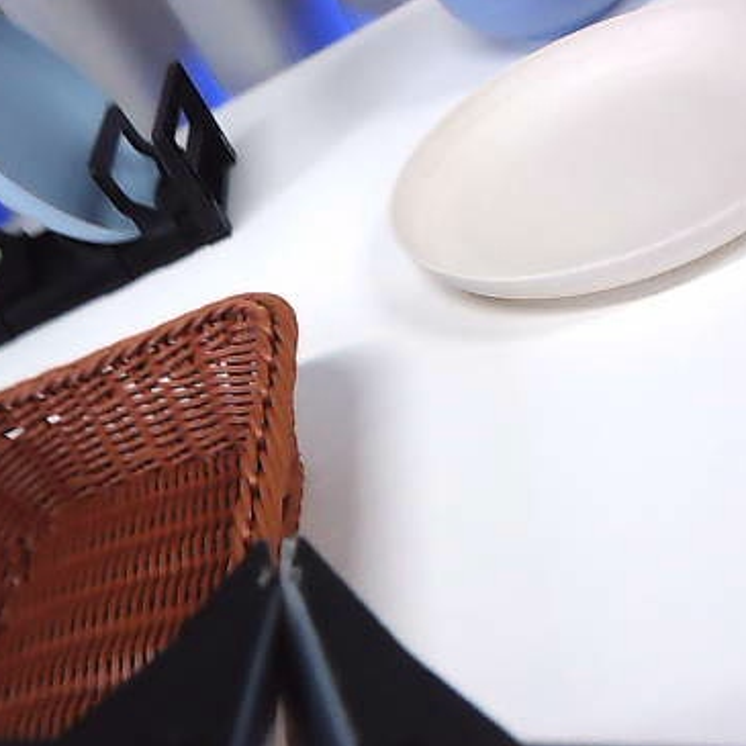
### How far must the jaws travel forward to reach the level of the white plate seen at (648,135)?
33.0 cm

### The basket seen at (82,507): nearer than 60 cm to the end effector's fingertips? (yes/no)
Yes

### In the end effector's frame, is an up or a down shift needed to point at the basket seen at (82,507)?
Down

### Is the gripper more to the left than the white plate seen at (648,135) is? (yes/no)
Yes

